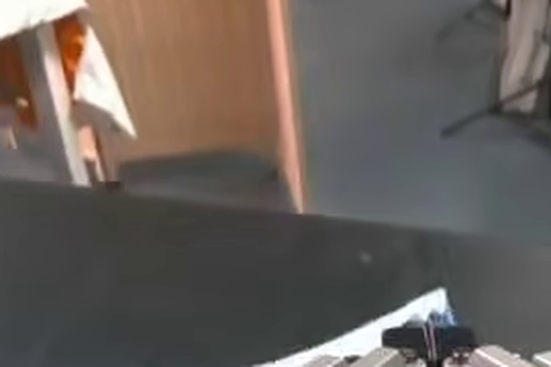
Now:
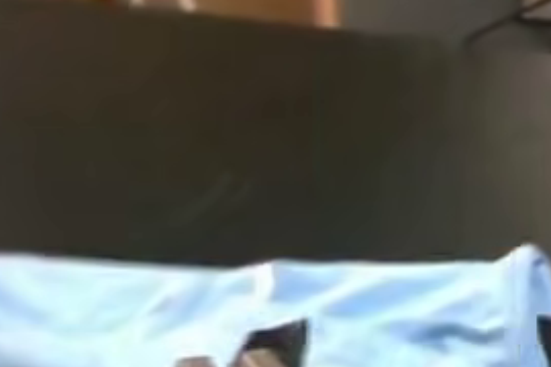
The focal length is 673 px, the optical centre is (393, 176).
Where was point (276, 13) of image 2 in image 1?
[236, 114]
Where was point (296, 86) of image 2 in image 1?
[164, 323]
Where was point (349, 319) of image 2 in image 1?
out of view
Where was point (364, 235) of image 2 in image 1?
out of view
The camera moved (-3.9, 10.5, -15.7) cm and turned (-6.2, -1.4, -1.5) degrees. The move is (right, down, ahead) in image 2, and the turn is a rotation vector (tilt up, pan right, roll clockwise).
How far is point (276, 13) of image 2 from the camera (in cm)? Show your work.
In image 1: (236, 114)
Lens distortion: small
With the camera's turn undone = (236, 114) rotated by (6.2, 1.4, 1.5) degrees = (253, 36)
Parallax in x = 253 - 276 = -23 px
Pixels from centre = 253 - 393 = -140 px
Depth = (focal length × move right - pixels from centre × move ahead) / parallax = (673 × (-3.9) - (-140) × (-15.7)) / (-23) = (-2624.7 - 2198) / (-23) = -4822.7 / (-23) = 209.7 cm
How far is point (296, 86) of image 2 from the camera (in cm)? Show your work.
In image 1: (164, 323)
Lens distortion: small
With the camera's turn undone = (164, 323) rotated by (6.2, 1.4, 1.5) degrees = (183, 242)
Parallax in y = 242 - 86 = 156 px
Pixels from centre = 242 - 176 = 66 px
Depth = (focal length × move down - pixels from centre × move ahead) / parallax = (673 × 10.5 - 66 × (-15.7)) / 156 = (7066.5 - (-1036.2)) / 156 = 8102.7 / 156 = 51.9 cm
